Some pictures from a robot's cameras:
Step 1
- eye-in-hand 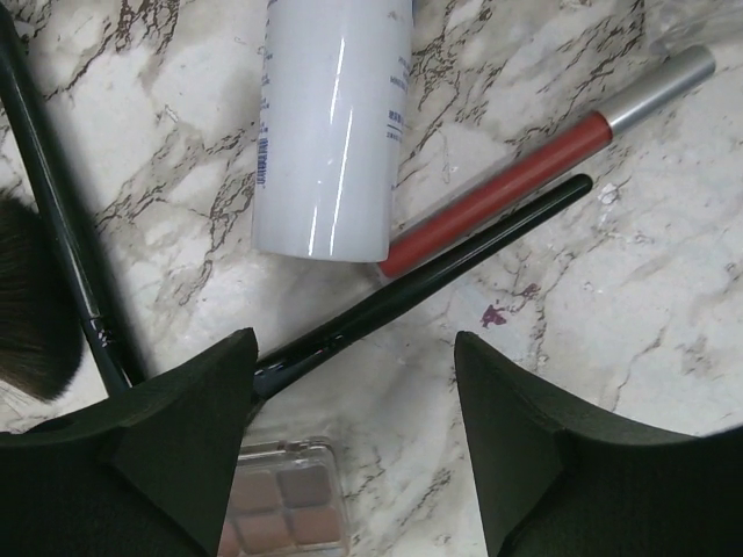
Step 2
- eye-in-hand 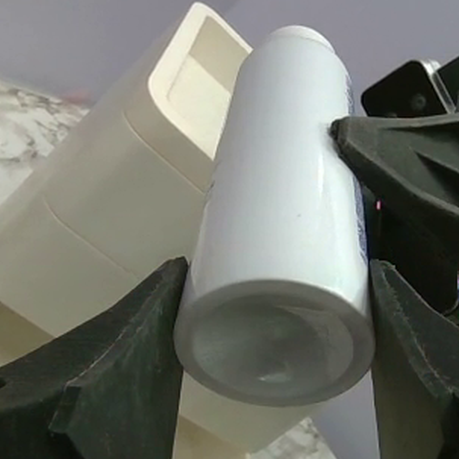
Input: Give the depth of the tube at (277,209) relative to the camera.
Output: The tube at (277,209) has a depth from the camera of 13.7 centimetres.
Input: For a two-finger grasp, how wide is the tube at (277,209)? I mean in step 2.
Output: Width-wise, the tube at (277,209) comes in at 4.1 centimetres.
